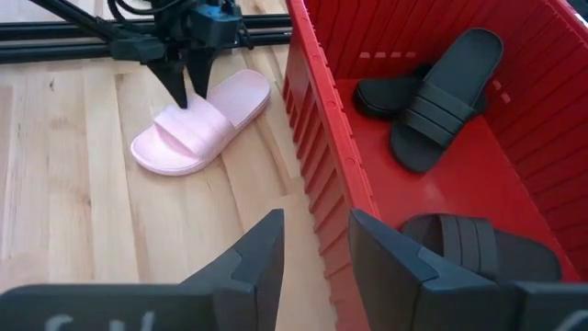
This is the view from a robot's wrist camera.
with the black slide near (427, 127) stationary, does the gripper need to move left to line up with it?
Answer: Nope
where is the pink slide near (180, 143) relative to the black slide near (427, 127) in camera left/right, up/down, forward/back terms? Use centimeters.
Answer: 38 to the left; 3 down; 4 back
